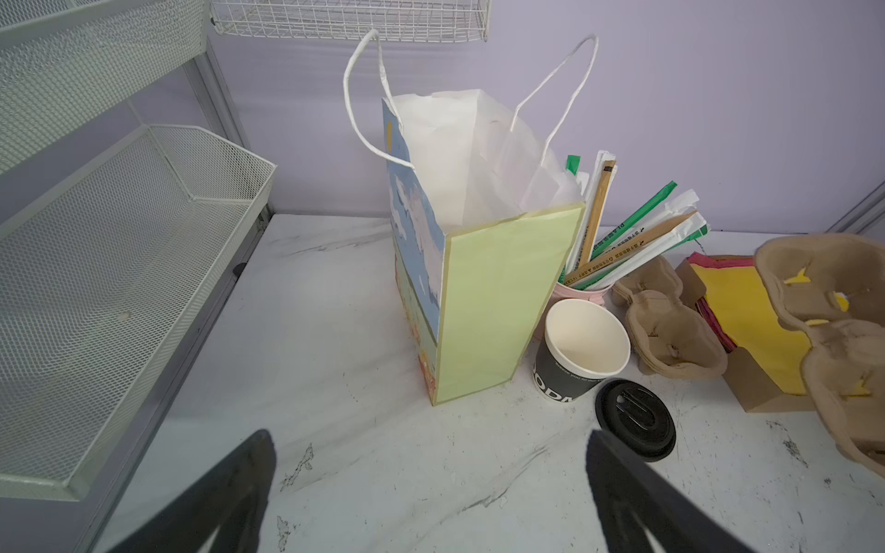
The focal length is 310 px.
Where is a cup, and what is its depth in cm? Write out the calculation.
Location: (585, 346)
Endpoints: (571, 401), (595, 304)
Size in the image = √((595 − 571)² + (401 − 304)²) = 100 px
Physical size ≈ 11.1 cm
Depth = focal length × physical size ÷ size in the image = 310 × 11.1 ÷ 100 = 34.4 cm
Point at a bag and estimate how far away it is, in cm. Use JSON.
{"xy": [486, 202], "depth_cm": 37.9}
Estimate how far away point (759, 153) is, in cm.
54.6
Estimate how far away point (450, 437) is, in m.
0.370
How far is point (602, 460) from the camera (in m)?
0.087
